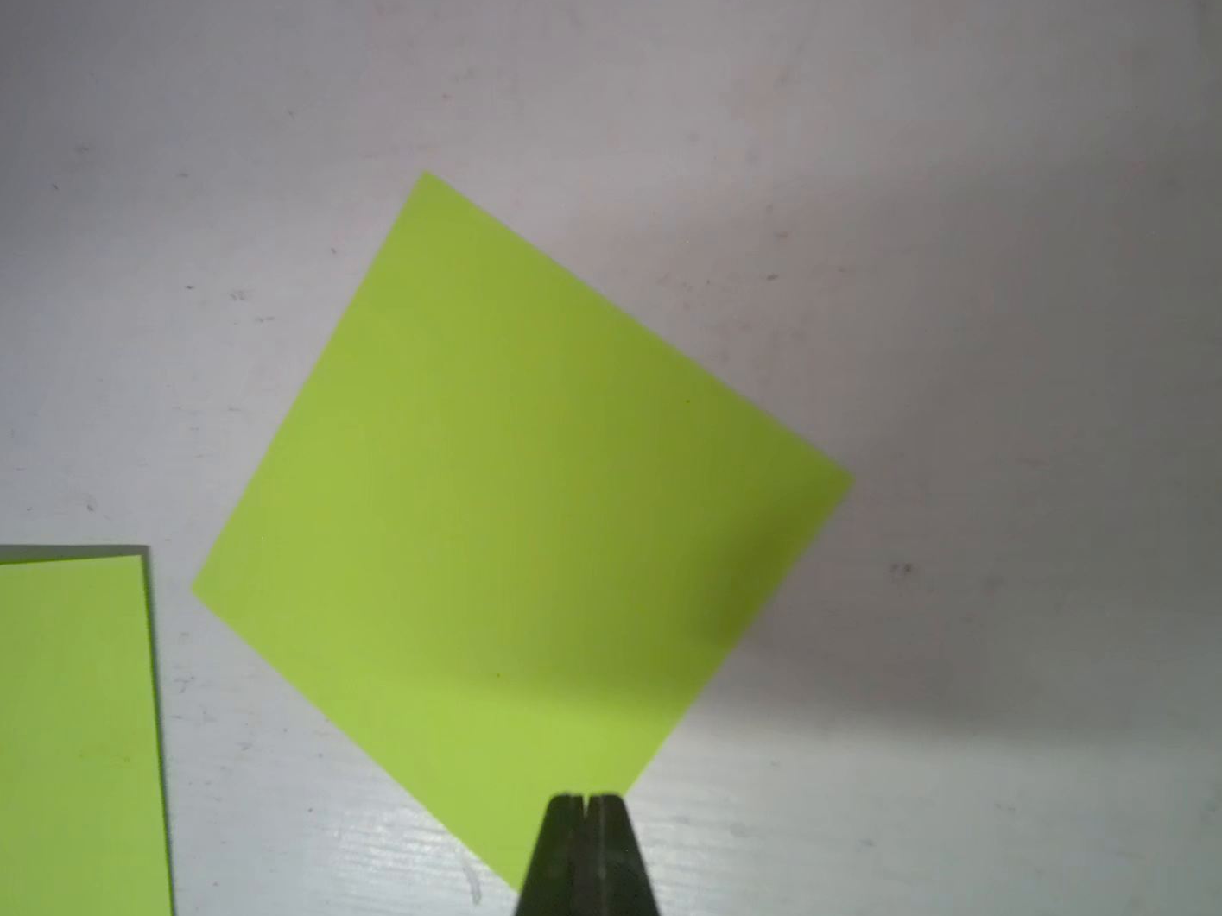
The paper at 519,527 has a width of 4.6 inches.
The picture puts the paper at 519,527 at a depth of 5.3 inches.
